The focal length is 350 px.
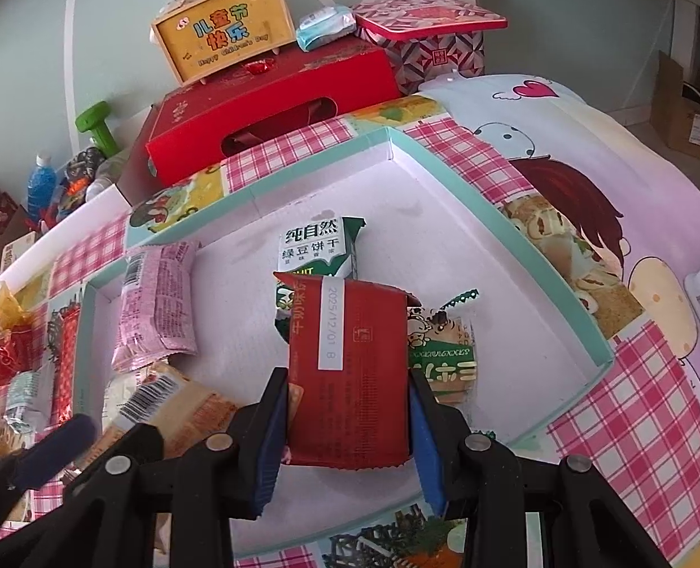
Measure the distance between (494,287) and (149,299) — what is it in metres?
0.210

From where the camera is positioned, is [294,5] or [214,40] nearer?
[214,40]

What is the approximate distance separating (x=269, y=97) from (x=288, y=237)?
272 millimetres

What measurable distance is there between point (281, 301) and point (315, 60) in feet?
1.236

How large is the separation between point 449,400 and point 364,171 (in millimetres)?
198

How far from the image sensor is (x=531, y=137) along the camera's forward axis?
0.830 feet

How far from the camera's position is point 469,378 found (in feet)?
0.461

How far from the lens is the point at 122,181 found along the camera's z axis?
34.6 centimetres

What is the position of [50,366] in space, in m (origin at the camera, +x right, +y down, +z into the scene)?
(-0.277, 0.077, 0.226)

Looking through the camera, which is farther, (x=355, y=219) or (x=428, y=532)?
(x=355, y=219)

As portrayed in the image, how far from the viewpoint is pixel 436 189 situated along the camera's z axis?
0.236 metres

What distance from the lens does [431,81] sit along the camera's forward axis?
453 millimetres

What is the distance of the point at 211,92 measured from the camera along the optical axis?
1.373 ft

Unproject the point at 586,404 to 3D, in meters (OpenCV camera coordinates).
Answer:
(0.118, 0.060, 0.137)

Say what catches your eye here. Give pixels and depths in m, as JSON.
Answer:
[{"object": "upright red packet", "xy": [349, 374], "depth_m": 0.111}]

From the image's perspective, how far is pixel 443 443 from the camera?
80 mm

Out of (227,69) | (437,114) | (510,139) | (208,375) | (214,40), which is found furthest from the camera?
(227,69)

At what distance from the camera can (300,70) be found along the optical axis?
38.1cm
